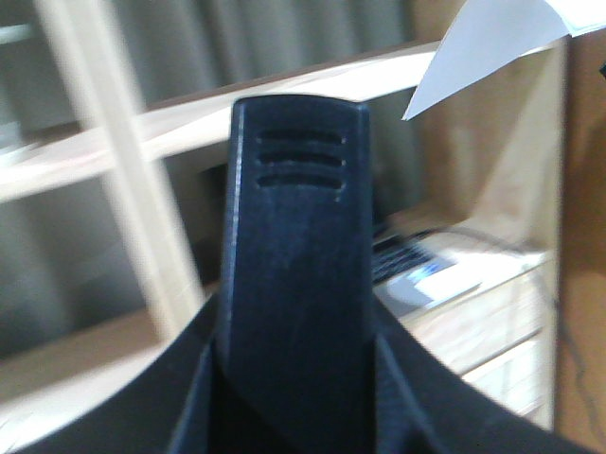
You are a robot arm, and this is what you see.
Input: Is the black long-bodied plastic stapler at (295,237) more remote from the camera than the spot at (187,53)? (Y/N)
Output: N.
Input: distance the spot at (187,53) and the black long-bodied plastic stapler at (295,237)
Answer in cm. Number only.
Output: 77.3
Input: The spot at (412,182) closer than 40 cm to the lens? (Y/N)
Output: N.
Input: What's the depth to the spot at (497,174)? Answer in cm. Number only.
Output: 83.1
